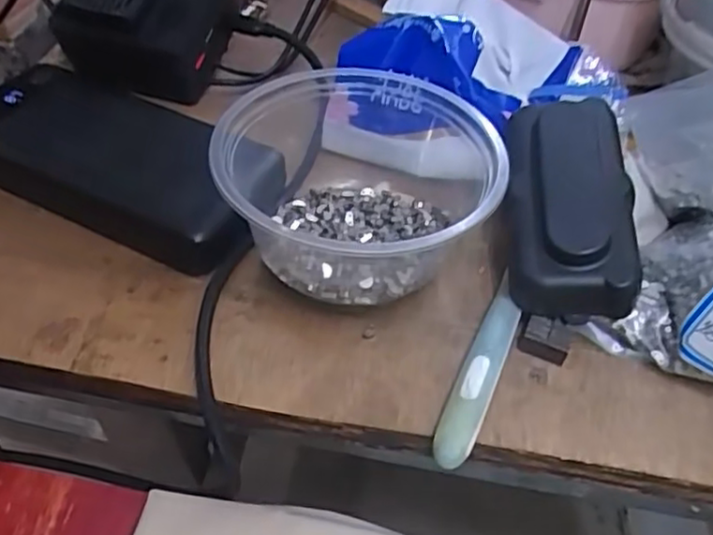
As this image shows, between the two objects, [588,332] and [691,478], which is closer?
[691,478]

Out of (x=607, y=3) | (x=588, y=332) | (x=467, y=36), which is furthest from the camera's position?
(x=607, y=3)

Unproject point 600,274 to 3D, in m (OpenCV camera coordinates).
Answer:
(0.092, 0.003, 0.258)

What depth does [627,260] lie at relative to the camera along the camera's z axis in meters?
0.260

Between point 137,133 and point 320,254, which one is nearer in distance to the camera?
point 320,254

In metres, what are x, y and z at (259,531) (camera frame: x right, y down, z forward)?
(-0.036, 0.098, 0.250)

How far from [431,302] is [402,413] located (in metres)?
0.055

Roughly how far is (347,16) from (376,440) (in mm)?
315

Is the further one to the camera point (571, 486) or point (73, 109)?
point (73, 109)

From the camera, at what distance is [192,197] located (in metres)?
0.289

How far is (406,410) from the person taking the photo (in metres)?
0.255

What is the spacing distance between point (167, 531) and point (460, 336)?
134mm

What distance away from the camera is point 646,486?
24.6cm

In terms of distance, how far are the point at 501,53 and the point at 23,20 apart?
1.265ft

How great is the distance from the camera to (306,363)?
0.264 meters

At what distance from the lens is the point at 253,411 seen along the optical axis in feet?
0.828

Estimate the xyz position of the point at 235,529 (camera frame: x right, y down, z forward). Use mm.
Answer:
(-45, 97, 250)

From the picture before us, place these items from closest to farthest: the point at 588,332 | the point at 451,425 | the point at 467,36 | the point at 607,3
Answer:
the point at 451,425, the point at 588,332, the point at 467,36, the point at 607,3

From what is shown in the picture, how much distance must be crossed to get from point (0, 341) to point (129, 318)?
0.158 feet

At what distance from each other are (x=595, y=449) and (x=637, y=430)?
2.0 centimetres

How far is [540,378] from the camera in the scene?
0.269m

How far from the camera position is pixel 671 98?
0.288 metres

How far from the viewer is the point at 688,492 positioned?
24.4 centimetres
